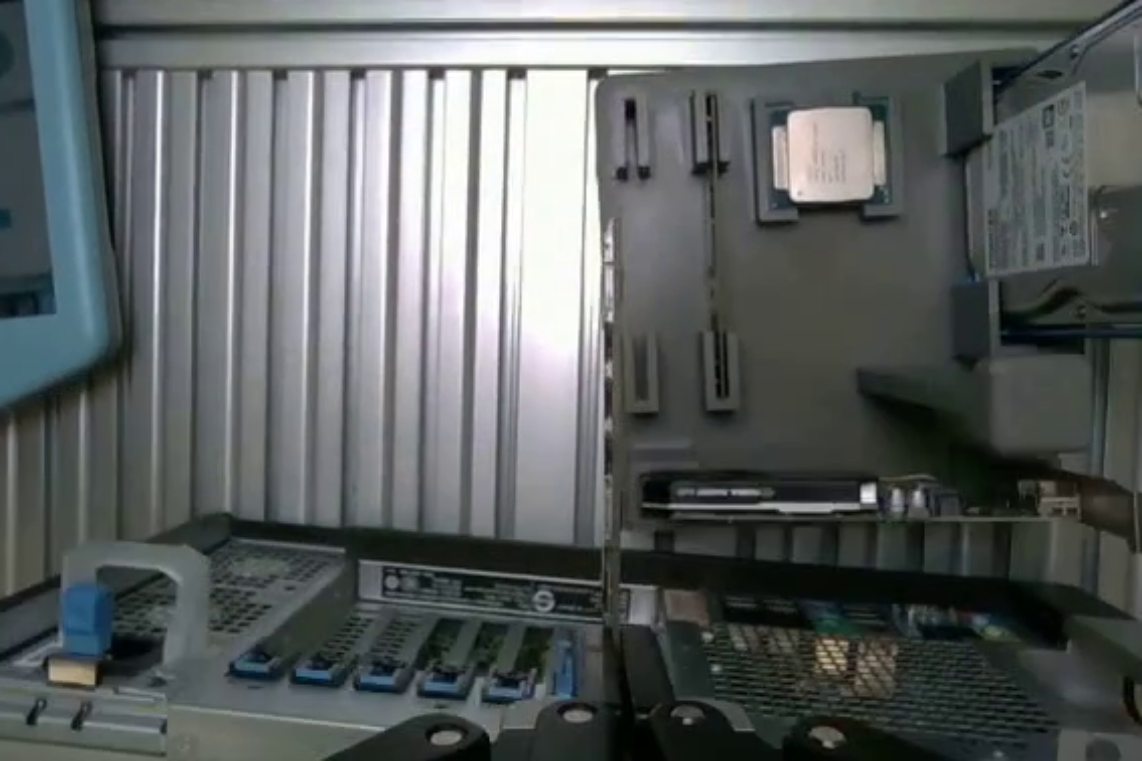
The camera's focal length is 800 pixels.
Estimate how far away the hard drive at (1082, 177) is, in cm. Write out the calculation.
Physical size ≈ 10.2 cm
Edge pixels: (1082, 33), (1082, 331)
Size in pixels = 331 - 33 = 298 px
Depth = focal length × physical size / size in pixels = 800 × 10.2 / 298 = 27.4 cm
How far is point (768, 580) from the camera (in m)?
0.37
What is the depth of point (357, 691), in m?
0.26
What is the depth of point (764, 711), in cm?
24.6
